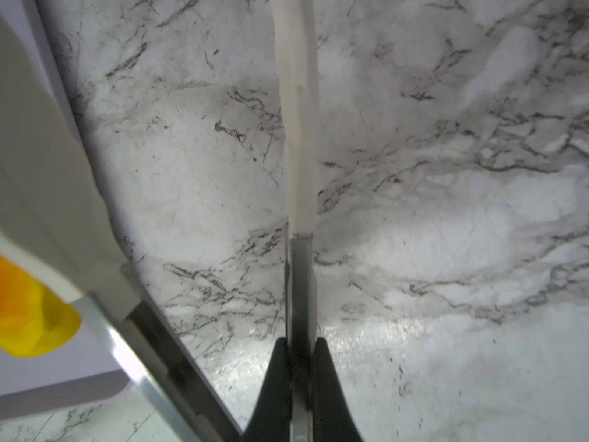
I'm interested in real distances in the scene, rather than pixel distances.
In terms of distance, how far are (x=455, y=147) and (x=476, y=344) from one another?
0.332 ft

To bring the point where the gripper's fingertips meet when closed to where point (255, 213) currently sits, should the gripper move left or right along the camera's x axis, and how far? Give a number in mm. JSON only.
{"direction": "left", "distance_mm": 25}

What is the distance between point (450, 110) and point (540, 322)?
0.378 ft

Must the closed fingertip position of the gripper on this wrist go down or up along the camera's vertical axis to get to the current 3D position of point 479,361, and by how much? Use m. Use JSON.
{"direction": "down", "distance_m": 0.026}

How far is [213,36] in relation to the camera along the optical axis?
13.2 centimetres

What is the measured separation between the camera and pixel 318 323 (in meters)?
0.147

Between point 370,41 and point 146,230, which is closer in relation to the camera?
point 370,41

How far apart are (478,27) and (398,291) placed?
129 millimetres

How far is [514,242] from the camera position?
0.404 feet

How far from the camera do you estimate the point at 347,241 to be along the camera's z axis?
0.137 meters

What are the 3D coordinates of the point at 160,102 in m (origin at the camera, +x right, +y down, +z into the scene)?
(-0.076, -0.063, 0.142)

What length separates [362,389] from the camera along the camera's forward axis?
5.86 inches

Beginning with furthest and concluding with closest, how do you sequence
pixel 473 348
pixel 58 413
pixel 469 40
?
pixel 58 413 > pixel 473 348 > pixel 469 40

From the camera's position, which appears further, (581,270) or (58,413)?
(58,413)

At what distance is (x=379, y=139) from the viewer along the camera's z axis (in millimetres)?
126

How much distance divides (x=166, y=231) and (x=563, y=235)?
0.709ft

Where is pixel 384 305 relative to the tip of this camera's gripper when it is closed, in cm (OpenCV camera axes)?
(4.8, -0.3, 4.3)

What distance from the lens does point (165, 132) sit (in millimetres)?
144

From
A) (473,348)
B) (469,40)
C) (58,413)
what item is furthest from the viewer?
(58,413)

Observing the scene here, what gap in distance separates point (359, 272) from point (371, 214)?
0.104 feet

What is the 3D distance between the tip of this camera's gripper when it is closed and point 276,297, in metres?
0.054

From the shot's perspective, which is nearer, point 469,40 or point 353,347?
point 469,40

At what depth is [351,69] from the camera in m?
0.123

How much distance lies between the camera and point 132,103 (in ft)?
0.474

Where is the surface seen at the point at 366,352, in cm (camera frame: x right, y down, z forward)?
(4.2, 7.1, 14.5)

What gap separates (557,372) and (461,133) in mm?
131

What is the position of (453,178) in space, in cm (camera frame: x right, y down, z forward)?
(8.2, -2.0, 12.3)
